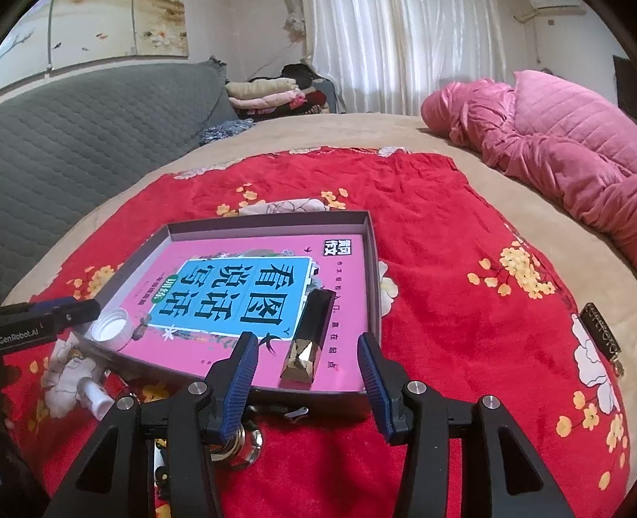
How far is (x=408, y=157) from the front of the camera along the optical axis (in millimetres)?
523

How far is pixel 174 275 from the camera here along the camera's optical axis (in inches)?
11.16

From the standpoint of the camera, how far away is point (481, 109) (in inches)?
23.19

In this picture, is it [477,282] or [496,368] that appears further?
[477,282]

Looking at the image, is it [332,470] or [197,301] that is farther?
[197,301]

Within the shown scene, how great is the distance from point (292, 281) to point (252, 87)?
1.877 m

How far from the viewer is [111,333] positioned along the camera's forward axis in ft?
0.636

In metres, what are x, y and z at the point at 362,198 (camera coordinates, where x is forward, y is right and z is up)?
(0.413, 0.073, 0.100)

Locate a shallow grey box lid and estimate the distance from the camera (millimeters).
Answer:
[373, 253], 241 millimeters

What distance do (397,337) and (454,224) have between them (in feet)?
0.706

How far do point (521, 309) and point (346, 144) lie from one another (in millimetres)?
710

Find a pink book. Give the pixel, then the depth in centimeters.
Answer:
(344, 278), 25.3 centimeters

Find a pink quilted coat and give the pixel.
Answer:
[564, 140]

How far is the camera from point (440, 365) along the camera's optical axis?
0.555ft

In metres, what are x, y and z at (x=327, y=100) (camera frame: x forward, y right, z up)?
(2.299, 0.109, 1.638)

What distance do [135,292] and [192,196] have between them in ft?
1.000

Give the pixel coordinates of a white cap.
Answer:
(112, 325)

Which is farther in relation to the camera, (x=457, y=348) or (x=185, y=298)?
(x=185, y=298)

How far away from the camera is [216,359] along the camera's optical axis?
184 mm

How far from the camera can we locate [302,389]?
0.159 metres

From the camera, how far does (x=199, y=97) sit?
3.957ft
